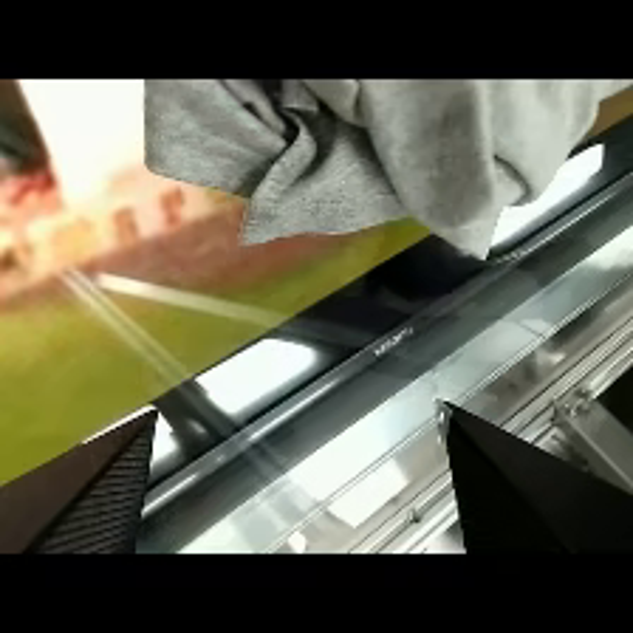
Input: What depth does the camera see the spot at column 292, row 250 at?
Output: roughly 11.9 inches
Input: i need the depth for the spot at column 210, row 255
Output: roughly 10.7 inches
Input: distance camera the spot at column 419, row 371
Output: roughly 15.1 inches
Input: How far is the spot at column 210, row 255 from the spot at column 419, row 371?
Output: roughly 6.3 inches
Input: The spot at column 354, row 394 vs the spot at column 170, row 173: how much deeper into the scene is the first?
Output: roughly 4.7 inches
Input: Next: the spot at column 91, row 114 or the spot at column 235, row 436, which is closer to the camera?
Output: the spot at column 91, row 114
